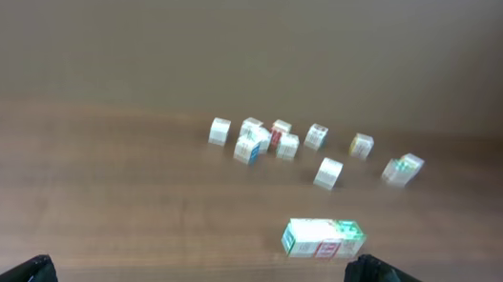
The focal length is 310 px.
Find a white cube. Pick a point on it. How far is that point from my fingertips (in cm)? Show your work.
Where the fingertips would meet: pixel (204, 272), depth ≈ 9.5 cm
White cube: pixel (220, 128), depth ≈ 54.6 cm
Forward = object depth − fingertip depth = 54.6 − 9.5 = 45.1 cm
Right of the fingertips ≈ 2.3 cm
Down from the fingertips ≈ -9.5 cm
Total distance = √(forward² + right² + down²) = √(45.1² + 2.3² + (-9.5)²) = 46.1 cm
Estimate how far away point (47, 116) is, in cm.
54.4
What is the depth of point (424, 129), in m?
0.77
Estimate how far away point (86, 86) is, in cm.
59.2
